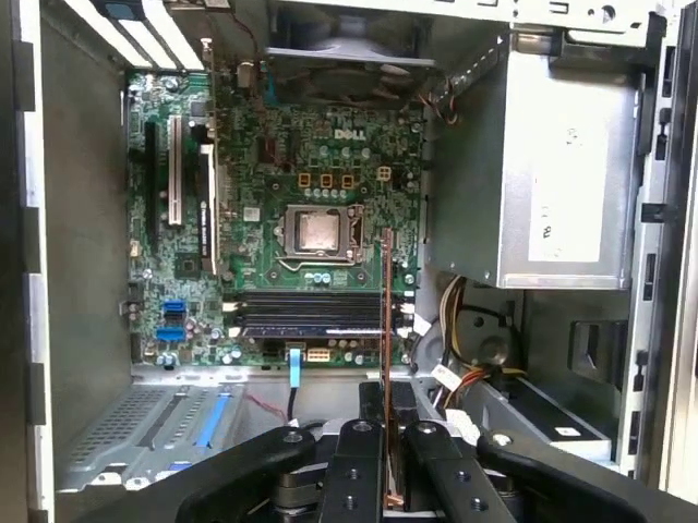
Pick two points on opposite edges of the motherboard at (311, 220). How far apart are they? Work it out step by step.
Physical size ≈ 24.6 cm
Edges: (129, 216), (419, 223)
Apparent size = sqrt((419 - 129)^2 + (223 - 216)^2) = 290 px
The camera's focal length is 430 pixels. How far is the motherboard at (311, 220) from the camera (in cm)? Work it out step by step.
Distance = focal length * physical size / apparent size = 430 * 24.6 / 290 = 36.5 cm
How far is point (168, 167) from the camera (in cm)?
34.9
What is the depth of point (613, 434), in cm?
25.9
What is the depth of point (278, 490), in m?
0.10
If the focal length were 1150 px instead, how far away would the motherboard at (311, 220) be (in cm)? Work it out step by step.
Distance = focal length * physical size / apparent size = 1150 * 24.6 / 290 = 97.6 cm
